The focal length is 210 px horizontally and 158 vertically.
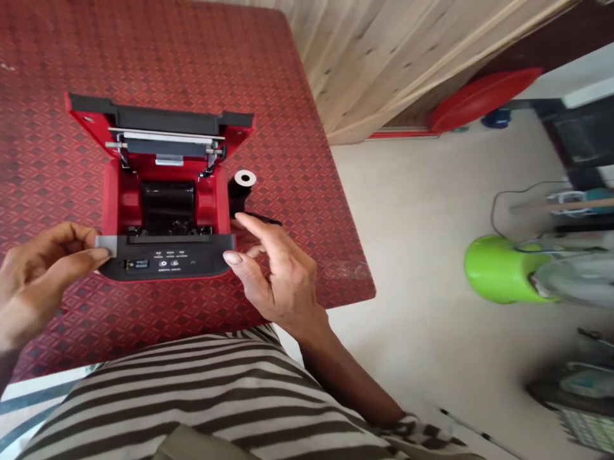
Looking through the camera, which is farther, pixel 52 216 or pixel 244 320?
pixel 244 320

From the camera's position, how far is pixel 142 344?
196mm

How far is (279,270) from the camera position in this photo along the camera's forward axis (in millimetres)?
184

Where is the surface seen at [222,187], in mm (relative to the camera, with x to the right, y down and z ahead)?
(-80, -60, 200)

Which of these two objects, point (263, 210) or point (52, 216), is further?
point (263, 210)

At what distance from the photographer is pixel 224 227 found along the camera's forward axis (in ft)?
0.64

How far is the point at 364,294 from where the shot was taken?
0.41 m

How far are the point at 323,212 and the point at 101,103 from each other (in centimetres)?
33.9

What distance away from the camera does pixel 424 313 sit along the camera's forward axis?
1.88m

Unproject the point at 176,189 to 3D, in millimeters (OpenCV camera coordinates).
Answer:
(-133, -60, 190)

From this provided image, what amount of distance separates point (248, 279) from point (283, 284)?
0.097 ft

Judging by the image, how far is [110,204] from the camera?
13.1 centimetres

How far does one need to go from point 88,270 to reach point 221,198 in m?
0.14

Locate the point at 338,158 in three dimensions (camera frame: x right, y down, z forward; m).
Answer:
(0.174, -0.587, 1.478)

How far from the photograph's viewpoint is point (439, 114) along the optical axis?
1.80 m

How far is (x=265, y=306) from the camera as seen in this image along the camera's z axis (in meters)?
0.19

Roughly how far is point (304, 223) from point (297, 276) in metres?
0.19

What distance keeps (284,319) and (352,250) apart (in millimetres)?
233

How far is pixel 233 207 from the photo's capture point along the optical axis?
0.28 meters

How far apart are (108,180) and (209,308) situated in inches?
9.43
